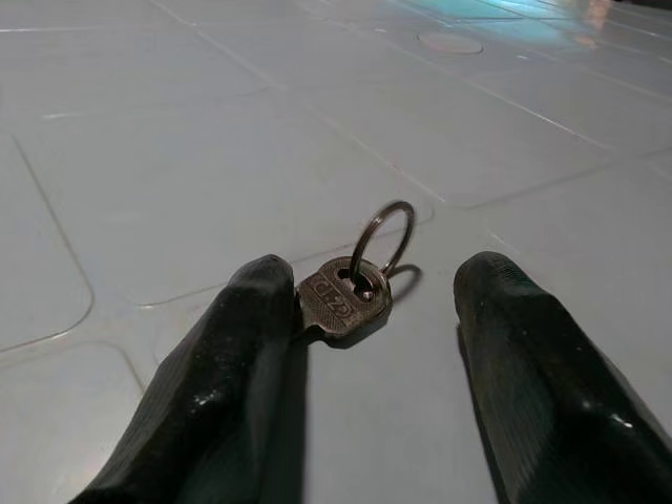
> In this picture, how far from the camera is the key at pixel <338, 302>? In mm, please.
106 mm
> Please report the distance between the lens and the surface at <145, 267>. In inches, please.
5 in
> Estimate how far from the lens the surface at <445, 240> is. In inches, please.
5 in
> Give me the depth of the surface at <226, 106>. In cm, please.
19 cm
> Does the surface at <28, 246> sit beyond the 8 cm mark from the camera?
Yes
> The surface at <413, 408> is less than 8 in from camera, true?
Yes
